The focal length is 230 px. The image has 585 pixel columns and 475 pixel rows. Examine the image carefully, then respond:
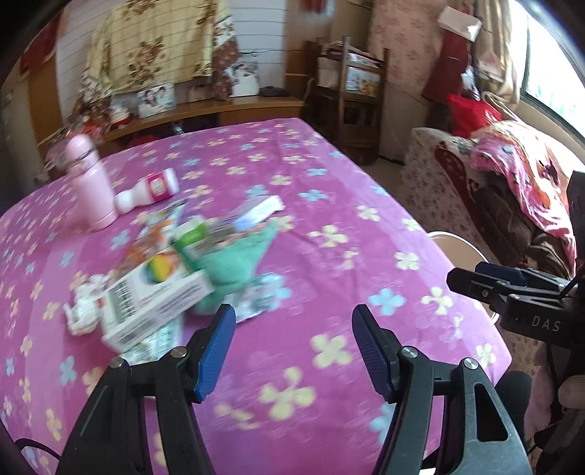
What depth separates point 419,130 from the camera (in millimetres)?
775

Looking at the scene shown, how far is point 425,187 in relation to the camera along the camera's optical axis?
83.7cm

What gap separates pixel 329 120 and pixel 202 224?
1.36 meters

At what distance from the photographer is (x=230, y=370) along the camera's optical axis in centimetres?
18.0

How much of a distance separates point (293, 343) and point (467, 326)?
0.23 m

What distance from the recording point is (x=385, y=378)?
6.6cm

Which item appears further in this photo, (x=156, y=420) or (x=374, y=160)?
(x=374, y=160)

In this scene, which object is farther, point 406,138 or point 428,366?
point 406,138

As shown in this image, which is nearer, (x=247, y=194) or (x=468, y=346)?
(x=468, y=346)

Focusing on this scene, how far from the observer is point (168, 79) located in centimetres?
97.0

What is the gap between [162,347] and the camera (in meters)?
0.15

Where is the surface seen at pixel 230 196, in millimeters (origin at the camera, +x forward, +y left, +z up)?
(358, 102, 91)

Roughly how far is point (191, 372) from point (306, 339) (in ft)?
0.51

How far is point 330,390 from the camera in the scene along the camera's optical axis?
0.566 feet

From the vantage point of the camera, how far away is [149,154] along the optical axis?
499 mm

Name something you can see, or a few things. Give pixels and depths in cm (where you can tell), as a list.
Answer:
- pink blanket (519,164)
- purple floral tablecloth (329,205): 35.9 cm

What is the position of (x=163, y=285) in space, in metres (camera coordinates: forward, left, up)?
(0.156, 0.101, -0.027)

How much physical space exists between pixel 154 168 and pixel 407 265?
0.55m
